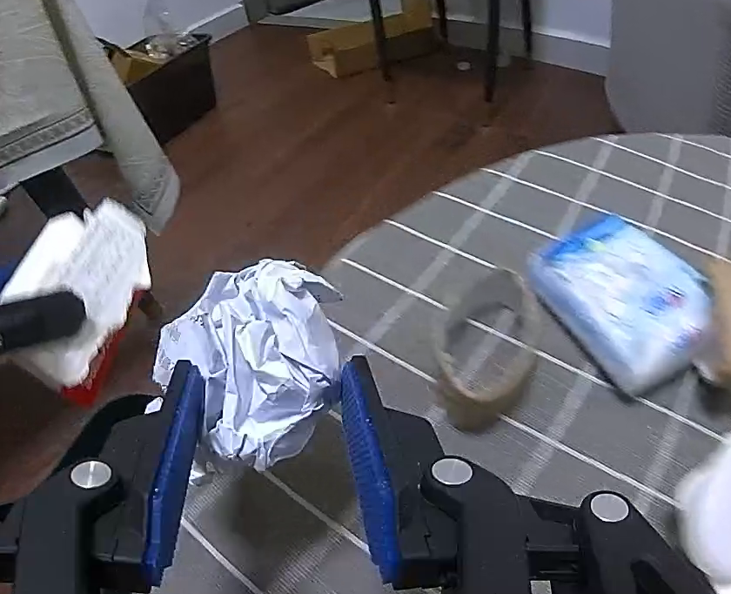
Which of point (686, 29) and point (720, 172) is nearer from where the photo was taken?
point (720, 172)

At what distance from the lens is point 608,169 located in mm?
274

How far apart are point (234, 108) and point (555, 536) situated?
163.1 cm

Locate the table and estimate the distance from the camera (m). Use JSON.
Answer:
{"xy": [664, 185], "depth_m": 0.260}

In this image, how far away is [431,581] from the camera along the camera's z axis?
0.070m

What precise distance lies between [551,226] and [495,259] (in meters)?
0.038

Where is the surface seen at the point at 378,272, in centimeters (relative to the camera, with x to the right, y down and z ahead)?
(0.6, -1.1, 24.0)

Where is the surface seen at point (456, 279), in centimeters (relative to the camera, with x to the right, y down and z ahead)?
(4.0, -0.7, 23.2)

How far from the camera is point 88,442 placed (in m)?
0.463

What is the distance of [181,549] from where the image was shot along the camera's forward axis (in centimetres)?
15.6

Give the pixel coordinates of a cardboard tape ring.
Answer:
(486, 352)

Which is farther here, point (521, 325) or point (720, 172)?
point (720, 172)

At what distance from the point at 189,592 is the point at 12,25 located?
1.797 ft

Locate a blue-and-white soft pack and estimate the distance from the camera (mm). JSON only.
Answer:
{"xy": [625, 304], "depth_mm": 185}

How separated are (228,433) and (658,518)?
142 millimetres

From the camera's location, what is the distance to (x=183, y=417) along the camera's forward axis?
96mm

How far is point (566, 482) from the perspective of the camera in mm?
164

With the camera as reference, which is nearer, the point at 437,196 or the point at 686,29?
the point at 437,196

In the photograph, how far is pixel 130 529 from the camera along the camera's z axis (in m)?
0.066

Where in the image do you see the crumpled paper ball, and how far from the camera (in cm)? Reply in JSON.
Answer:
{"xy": [264, 361], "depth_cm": 12.5}

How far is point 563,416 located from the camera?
18.2cm
